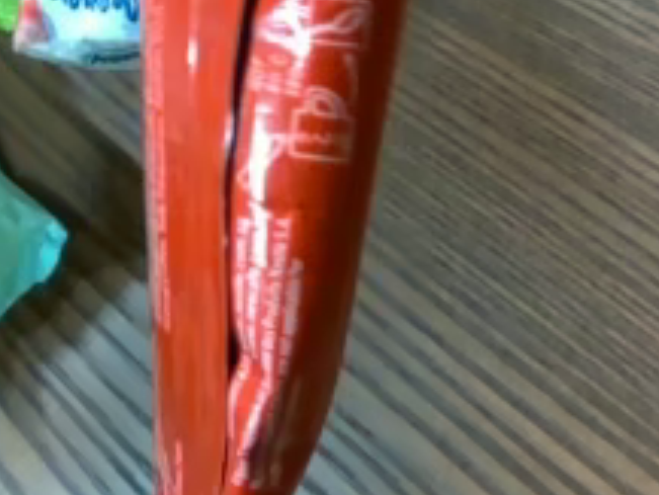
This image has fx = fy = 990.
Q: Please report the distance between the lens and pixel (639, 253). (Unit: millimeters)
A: 182 millimeters.
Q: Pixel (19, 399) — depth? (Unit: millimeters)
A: 249 millimeters.
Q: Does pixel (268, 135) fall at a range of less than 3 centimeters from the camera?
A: No.
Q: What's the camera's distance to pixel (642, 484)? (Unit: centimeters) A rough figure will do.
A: 18 centimeters.
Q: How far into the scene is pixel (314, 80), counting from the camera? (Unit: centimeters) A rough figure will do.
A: 7 centimeters.
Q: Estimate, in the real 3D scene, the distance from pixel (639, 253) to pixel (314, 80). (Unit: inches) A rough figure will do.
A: 5 inches.
